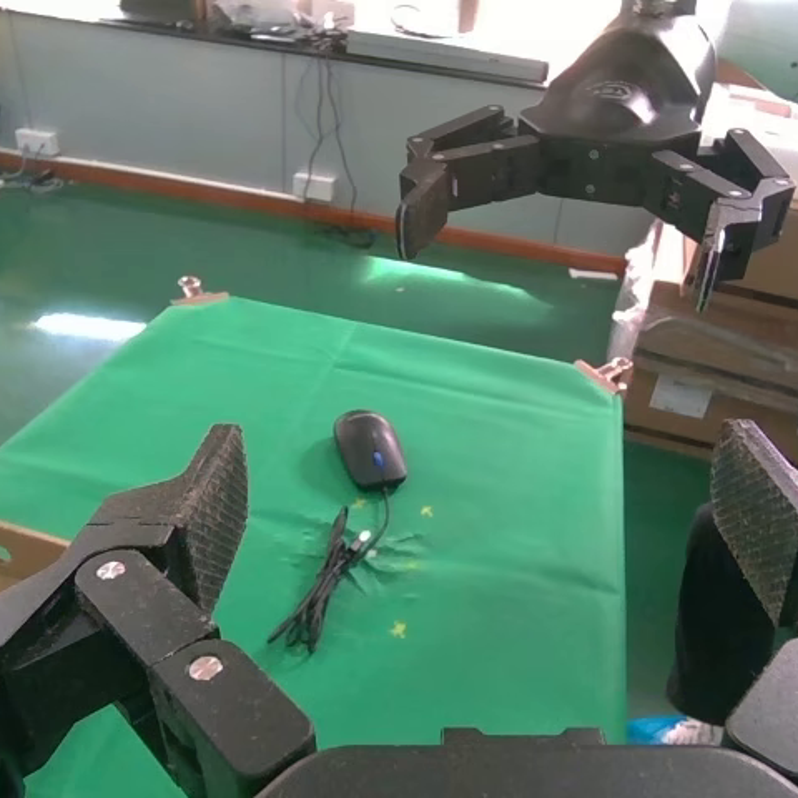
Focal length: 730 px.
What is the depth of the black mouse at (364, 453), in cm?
68.1
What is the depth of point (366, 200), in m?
3.068
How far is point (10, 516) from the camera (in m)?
0.609
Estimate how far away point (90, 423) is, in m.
0.720
